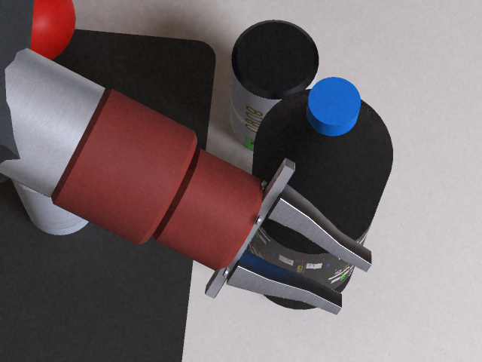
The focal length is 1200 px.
What distance separates the bottle at 324,174 from the camera (centimeters)? Tell me briefly.
I'd say 71.5 cm.
Camera-to-can at 268,72 range (centimeters)? Tell me briefly.
Looks like 89.3 cm.
What's farther from the viewpoint: point 50,231 or point 368,196? Tell me briefly.
That's point 50,231.
depth check: point 124,151 beyond point 226,78? (Y/N)
N
Give the 3D distance separating the can at 268,72 and point 50,231. [centimeters] Tell me briefly.
Roughly 22.6 cm.
Depth-wise, which is further back, point 307,35 or point 352,8? Tell me briefly.
The farther one is point 352,8.
